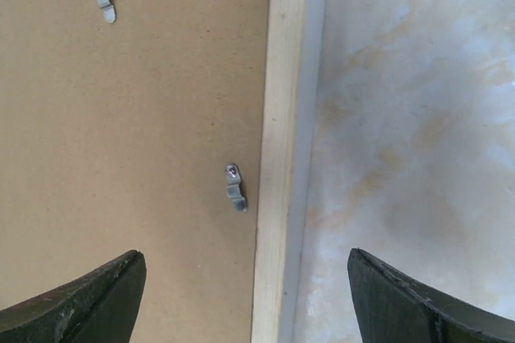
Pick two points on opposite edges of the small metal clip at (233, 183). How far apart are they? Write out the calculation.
Real span ≈ 2.5 cm
Endpoints: (229, 163), (239, 210)
Span in the image = √((239 − 229)² + (210 − 163)²) = 48 px
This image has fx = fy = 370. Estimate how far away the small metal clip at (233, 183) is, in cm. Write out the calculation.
Depth = focal length × real span ÷ span in the image = 370 × 2.5 ÷ 48 = 19.3 cm
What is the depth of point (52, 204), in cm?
27.6
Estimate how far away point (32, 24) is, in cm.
23.2
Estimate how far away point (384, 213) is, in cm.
16.0
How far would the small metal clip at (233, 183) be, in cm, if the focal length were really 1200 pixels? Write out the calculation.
Depth = focal length × real span ÷ span in the image = 1200 × 2.5 ÷ 48 = 62.5 cm
